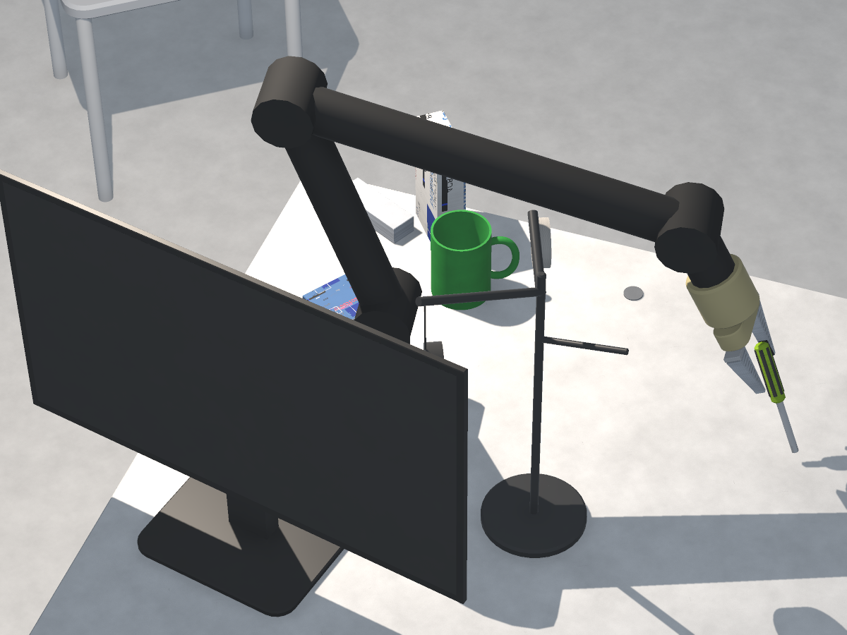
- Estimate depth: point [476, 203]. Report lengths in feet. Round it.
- Its depth is about 16 feet.
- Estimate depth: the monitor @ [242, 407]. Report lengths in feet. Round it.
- Its depth is about 10 feet.
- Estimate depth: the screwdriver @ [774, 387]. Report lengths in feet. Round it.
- Its depth is about 10 feet.
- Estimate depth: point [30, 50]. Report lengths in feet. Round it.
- Its depth is about 17 feet.
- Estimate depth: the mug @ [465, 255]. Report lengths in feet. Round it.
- Its depth is about 11 feet.
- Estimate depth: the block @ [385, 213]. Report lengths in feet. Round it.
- Its depth is about 11 feet.
